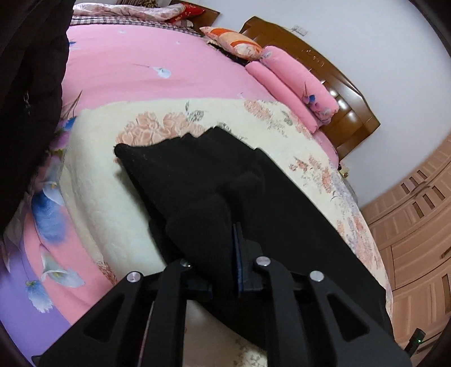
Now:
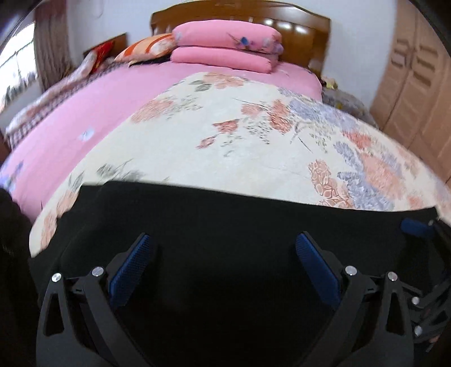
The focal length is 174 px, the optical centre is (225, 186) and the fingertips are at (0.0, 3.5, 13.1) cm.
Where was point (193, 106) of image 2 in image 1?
[282, 131]
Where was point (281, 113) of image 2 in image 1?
[327, 178]
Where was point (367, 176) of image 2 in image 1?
[357, 246]
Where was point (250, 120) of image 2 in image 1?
[313, 170]
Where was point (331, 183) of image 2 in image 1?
[343, 237]
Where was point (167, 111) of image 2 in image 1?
[268, 121]
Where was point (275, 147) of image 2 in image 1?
[323, 198]
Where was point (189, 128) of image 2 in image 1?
[280, 148]
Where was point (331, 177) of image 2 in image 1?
[344, 234]
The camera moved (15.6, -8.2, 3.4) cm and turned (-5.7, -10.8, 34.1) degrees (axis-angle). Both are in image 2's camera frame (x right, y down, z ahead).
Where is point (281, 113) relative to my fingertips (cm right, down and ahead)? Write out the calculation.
In image 1: (327, 178)
Lens distortion: too large to triangulate
Depth by eye ≈ 29.8 cm
Right of the camera ≈ 10.7 cm
Down from the camera ≈ -13.6 cm
From the fingertips = (right, down, depth) − fingertips = (10.7, -13.6, 29.8) − (0.0, 3.5, 13.1) = (10.7, -17.1, 16.7) cm
Between the fingers? no
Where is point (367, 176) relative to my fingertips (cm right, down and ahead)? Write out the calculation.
In image 1: (357, 246)
Lens distortion: too large to triangulate
Depth by eye ≈ 20.8 cm
Right of the camera ≈ 22.5 cm
Down from the camera ≈ -1.5 cm
From the fingertips = (right, down, depth) − fingertips = (22.5, -1.5, 20.8) − (0.0, 3.5, 13.1) = (22.5, -5.0, 7.7) cm
Between the fingers? no
